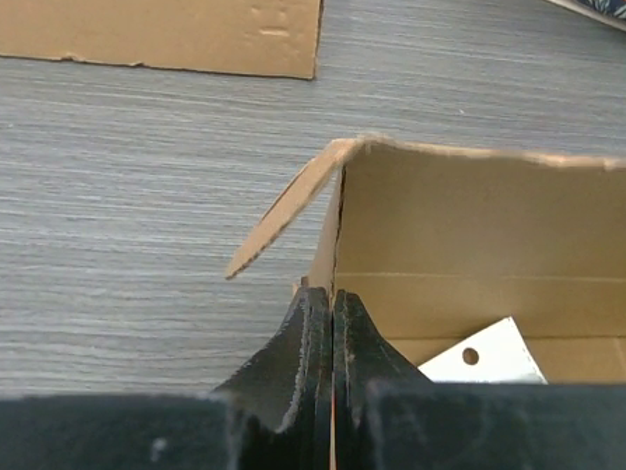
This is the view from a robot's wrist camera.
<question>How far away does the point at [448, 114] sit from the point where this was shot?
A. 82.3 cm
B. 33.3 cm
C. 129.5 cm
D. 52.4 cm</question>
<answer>B.</answer>
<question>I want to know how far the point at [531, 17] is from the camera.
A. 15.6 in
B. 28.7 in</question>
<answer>A.</answer>
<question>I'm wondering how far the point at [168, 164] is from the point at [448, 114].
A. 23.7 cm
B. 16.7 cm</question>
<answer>B.</answer>
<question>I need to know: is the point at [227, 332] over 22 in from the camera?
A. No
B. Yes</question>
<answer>A.</answer>
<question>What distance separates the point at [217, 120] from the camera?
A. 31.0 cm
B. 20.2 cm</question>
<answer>A.</answer>
